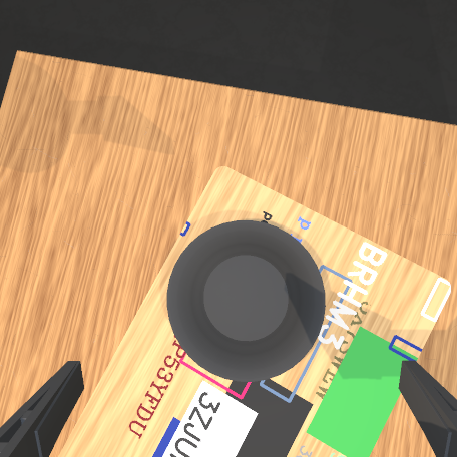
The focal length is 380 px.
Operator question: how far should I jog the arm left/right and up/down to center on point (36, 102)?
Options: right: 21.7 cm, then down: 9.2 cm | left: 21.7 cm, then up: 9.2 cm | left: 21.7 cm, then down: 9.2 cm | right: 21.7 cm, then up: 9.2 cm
left: 21.7 cm, then up: 9.2 cm
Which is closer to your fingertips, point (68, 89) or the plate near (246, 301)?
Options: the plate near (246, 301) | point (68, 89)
the plate near (246, 301)
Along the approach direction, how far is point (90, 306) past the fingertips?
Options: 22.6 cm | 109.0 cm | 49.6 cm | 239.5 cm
22.6 cm
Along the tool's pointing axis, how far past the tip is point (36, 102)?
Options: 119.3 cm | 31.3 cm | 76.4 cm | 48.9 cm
31.3 cm
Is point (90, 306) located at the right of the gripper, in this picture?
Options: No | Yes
No
